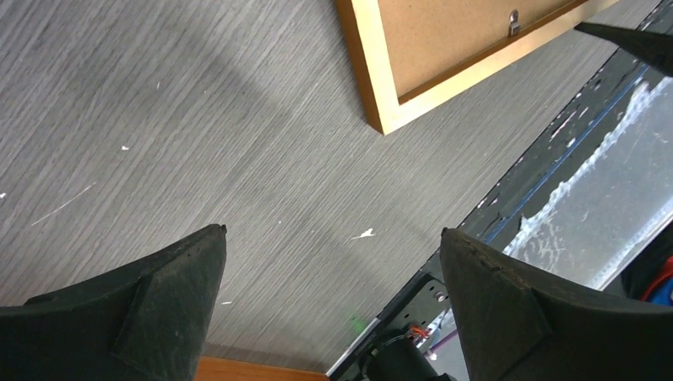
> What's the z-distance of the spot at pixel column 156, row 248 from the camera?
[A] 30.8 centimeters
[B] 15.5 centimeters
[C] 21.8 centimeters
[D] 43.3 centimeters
[C] 21.8 centimeters
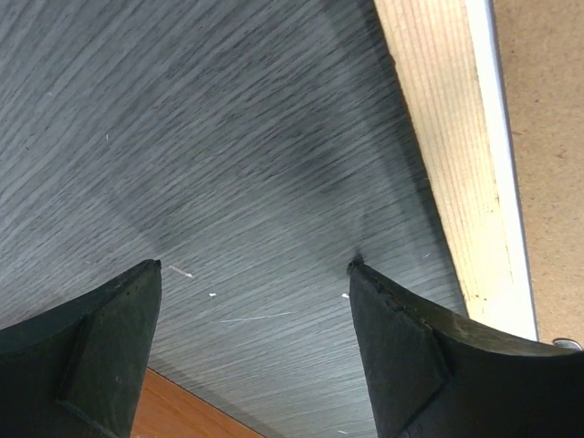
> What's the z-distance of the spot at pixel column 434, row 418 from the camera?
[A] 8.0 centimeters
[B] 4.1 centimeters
[A] 8.0 centimeters
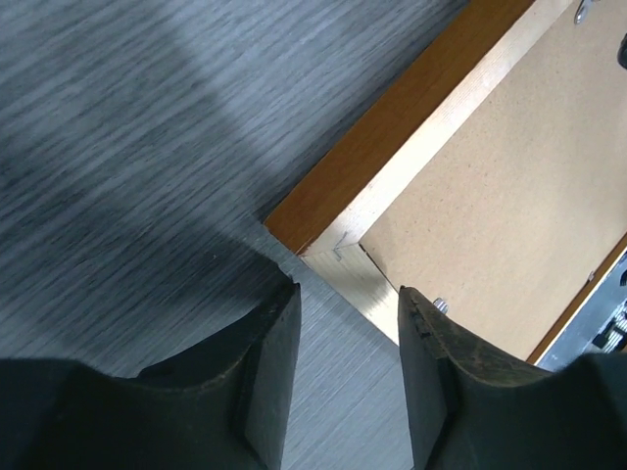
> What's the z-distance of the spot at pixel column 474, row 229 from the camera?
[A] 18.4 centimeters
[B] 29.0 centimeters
[A] 18.4 centimeters
